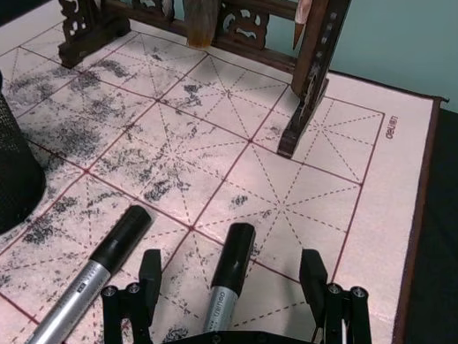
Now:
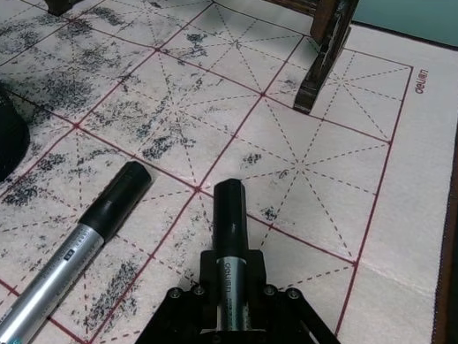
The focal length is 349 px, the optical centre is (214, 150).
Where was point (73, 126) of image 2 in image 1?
[84, 171]
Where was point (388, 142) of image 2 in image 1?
[360, 184]
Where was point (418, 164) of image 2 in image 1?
[385, 203]
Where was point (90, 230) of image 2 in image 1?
[99, 266]
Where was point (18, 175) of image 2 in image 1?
[37, 216]
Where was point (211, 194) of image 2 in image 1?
[204, 233]
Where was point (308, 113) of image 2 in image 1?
[290, 158]
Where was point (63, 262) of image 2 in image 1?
[76, 294]
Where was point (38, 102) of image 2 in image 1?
[53, 149]
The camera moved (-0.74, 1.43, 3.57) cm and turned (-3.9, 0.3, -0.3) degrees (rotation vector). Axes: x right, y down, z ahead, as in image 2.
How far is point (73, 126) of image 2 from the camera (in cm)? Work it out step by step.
In image 1: (84, 171)
Lens distortion: small
With the camera's turn undone = (84, 171) rotated by (3.9, -0.3, 0.3) degrees = (82, 147)
Shift in y = 147 - 126 = 21 px
Pixels from centre = 147 - 150 = -3 px
Depth = (focal length * move down - pixels from centre * move ahead) / shift = (349 * 1.43 - (-3) * 3.57) / 21 = (499.07 - (-10.71)) / 21 = 509.78 / 21 = 24.3 cm
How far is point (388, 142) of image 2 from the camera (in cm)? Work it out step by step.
In image 1: (360, 184)
Lens distortion: small
With the camera's turn undone = (360, 184) rotated by (3.9, -0.3, 0.3) degrees = (357, 161)
Shift in x = 357 - 388 = -31 px
Pixels from centre = 357 - 214 = 143 px
Depth = (focal length * move right - pixels from centre * move ahead) / shift = (349 * (-0.74) - 143 * 3.57) / (-31) = (-258.26 - 510.51) / (-31) = -768.77 / (-31) = 24.8 cm
